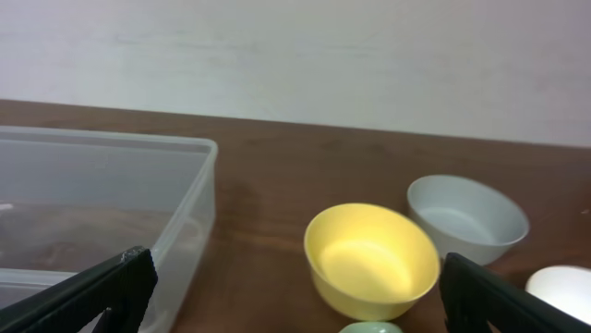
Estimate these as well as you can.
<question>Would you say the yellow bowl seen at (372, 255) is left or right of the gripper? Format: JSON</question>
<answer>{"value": "right"}</answer>
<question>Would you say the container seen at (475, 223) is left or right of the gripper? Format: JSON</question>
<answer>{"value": "right"}</answer>
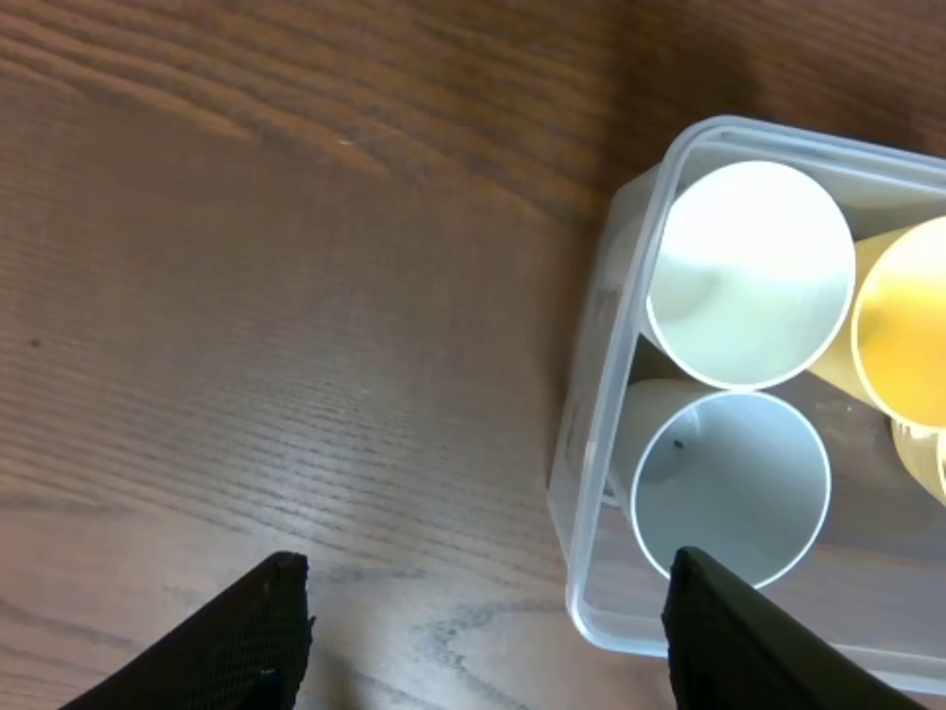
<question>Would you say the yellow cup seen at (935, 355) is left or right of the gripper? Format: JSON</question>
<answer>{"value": "right"}</answer>
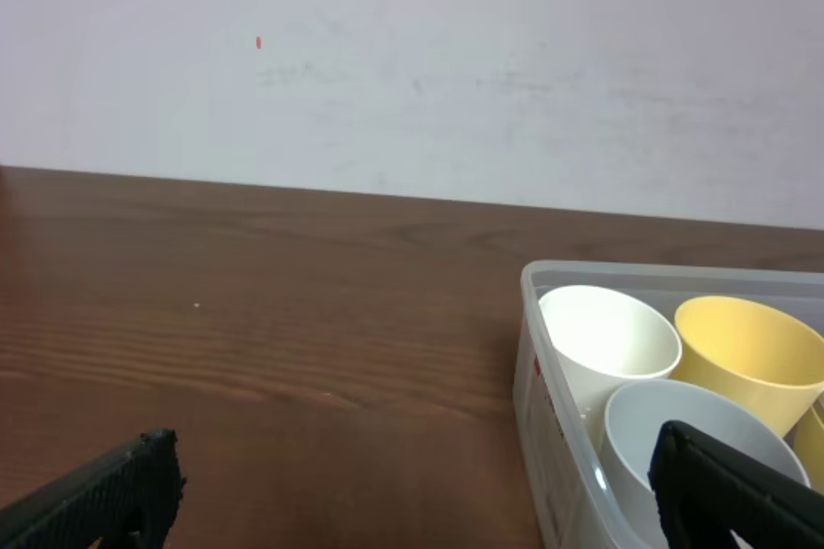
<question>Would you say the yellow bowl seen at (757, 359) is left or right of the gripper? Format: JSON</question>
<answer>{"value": "right"}</answer>
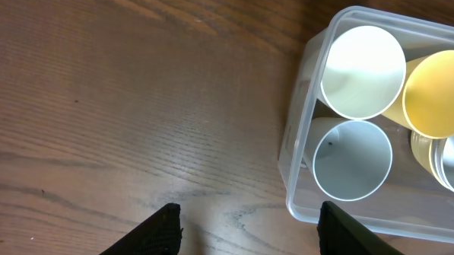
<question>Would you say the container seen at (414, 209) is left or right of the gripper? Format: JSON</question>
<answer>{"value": "right"}</answer>
